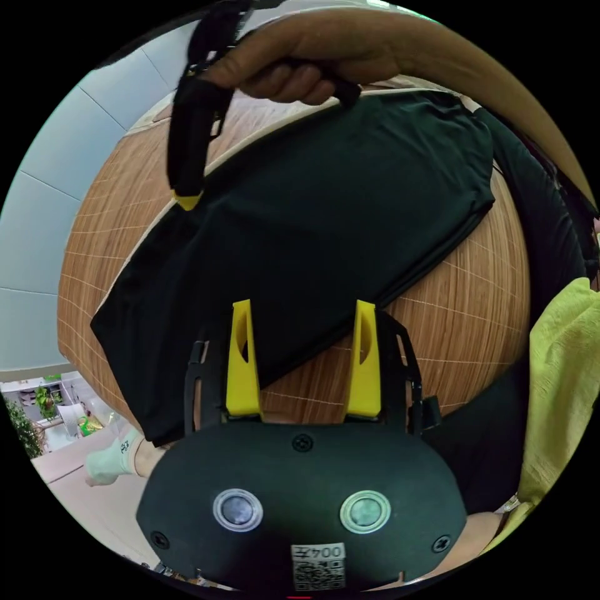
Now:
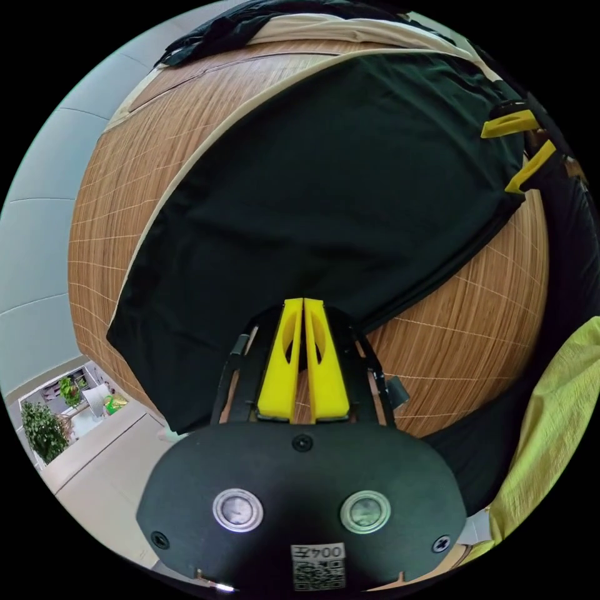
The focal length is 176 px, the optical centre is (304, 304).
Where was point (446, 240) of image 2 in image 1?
[434, 232]
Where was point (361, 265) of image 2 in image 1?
[369, 250]
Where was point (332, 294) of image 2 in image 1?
[346, 273]
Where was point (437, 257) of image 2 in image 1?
[429, 244]
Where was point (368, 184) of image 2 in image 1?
[369, 190]
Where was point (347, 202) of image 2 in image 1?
[354, 201]
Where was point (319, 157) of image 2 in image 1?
[331, 169]
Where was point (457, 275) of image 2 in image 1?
[447, 261]
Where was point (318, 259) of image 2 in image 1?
[332, 243]
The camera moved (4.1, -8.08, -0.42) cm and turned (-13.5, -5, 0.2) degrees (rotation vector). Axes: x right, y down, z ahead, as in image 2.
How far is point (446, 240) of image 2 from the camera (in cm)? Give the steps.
In image 1: (434, 232)
Lens distortion: too large to triangulate
Depth ~ 17.8 cm
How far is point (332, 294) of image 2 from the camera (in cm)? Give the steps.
In image 1: (346, 273)
Lens distortion: small
Corrected for the turn = (346, 273) rotated by (13.5, 5, -0.2) degrees = (366, 226)
Parallax in y = 226 - 294 = -68 px
Pixels from centre = 226 - 304 = -78 px
Depth = (focal length * move down - pixels from centre * move ahead) / parallax = (176 * (-8.08) - (-78) * (-0.42)) / (-68) = (-1422.08 - 32.76) / (-68) = -1454.84 / (-68) = 21.4 cm
